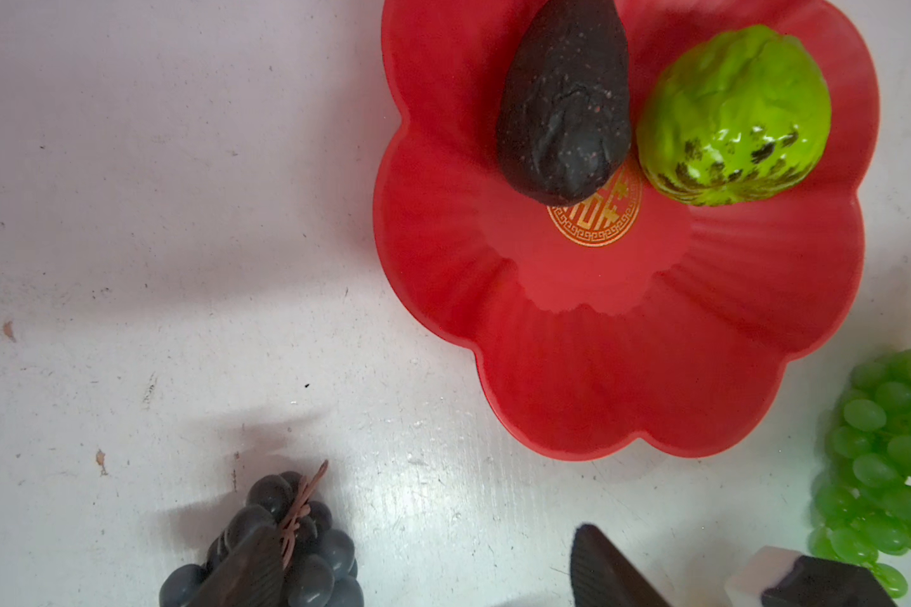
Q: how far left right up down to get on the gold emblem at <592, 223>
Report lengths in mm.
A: Right by 95mm, then up by 23mm
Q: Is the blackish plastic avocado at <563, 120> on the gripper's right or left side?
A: Right
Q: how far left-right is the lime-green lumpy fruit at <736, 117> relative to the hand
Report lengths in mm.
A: Right by 130mm
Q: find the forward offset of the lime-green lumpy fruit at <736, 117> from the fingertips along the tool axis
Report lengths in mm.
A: Approximately 126mm
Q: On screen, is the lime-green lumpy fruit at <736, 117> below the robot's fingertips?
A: No
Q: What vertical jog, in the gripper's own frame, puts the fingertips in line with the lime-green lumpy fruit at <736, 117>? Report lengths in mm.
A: Up by 76mm
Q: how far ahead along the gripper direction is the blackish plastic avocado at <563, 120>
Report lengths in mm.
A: Approximately 123mm
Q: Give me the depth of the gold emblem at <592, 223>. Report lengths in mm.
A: Approximately 234mm
